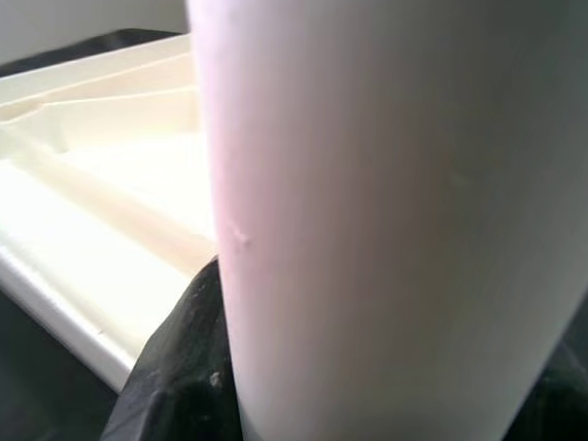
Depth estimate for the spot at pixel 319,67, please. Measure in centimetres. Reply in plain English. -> Estimated at 4.4 cm.
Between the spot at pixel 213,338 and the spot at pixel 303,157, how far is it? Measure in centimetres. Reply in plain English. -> The distance is about 3.0 cm.
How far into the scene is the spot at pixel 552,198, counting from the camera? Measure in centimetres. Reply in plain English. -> About 4.9 cm.
